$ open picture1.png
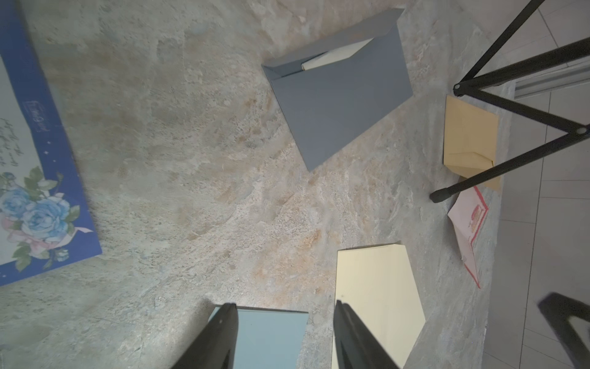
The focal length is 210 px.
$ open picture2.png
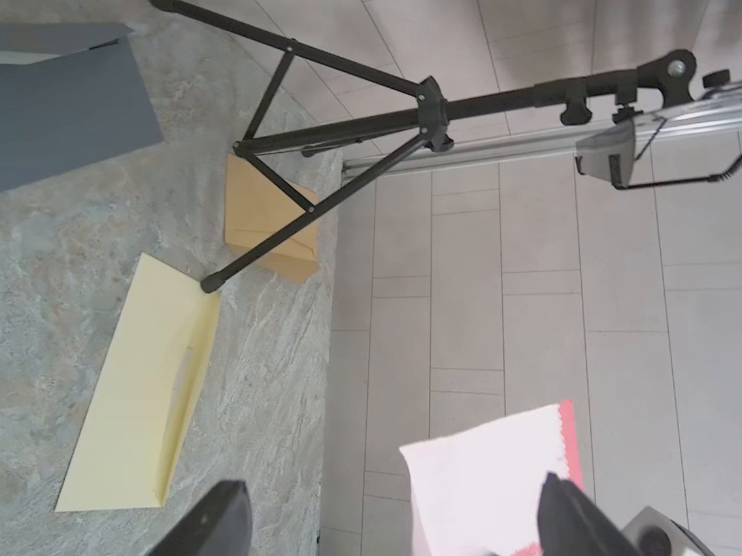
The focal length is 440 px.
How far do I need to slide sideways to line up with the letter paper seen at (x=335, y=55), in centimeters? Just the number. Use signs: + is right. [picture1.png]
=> 5.4
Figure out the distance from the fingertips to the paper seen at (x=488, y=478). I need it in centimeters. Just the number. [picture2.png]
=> 15.4
